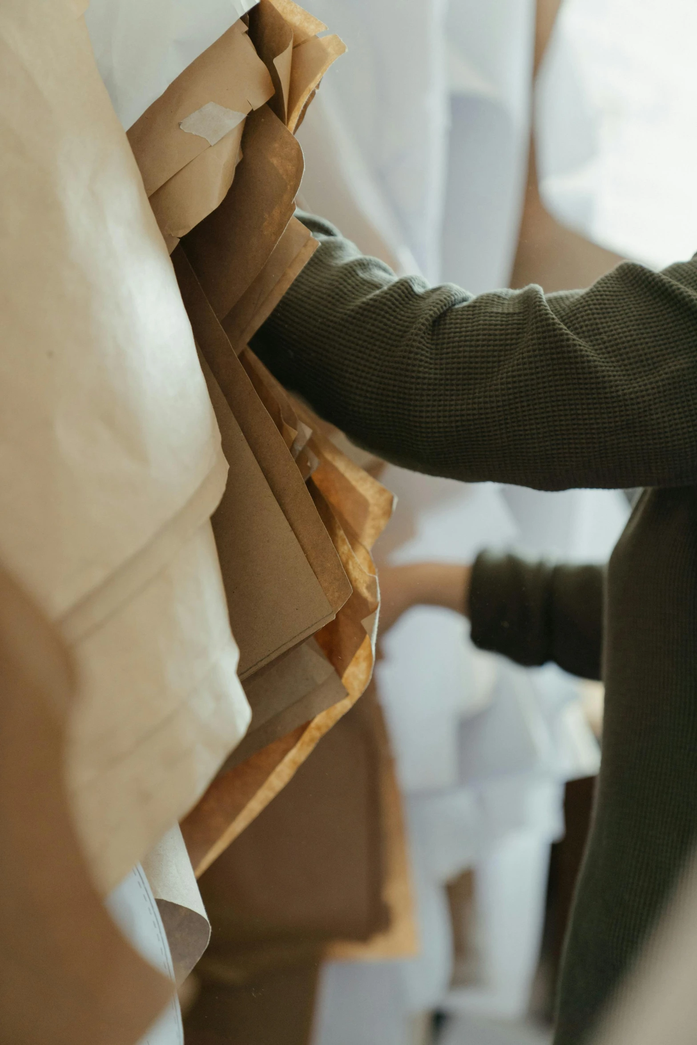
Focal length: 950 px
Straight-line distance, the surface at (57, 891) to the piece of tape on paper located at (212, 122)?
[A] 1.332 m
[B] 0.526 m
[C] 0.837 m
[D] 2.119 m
[B]
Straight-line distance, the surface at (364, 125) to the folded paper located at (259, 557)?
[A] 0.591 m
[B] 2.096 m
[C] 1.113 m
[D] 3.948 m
[A]
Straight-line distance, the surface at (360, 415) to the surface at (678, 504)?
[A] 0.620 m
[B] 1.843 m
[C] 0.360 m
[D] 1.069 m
[C]
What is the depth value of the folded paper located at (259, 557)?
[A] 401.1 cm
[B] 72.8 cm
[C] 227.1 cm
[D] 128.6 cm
[B]
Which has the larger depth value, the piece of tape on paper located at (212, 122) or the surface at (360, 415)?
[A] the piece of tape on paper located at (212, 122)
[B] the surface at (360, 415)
[B]
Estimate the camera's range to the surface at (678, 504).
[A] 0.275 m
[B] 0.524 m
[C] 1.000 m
[C]
